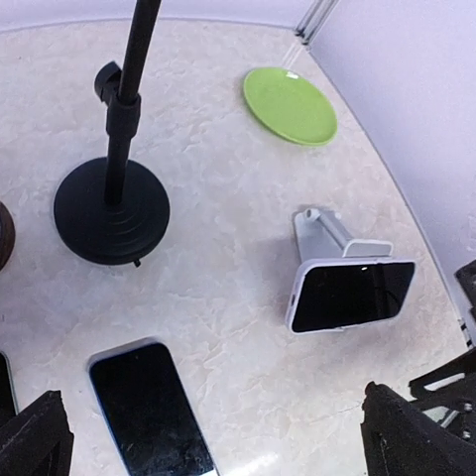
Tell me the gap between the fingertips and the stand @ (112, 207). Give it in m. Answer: 0.250 meters
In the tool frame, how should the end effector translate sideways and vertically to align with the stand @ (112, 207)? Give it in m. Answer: 0.091 meters left, 0.025 meters down
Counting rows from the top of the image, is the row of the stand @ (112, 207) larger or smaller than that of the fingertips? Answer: smaller
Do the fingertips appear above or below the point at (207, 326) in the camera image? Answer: below
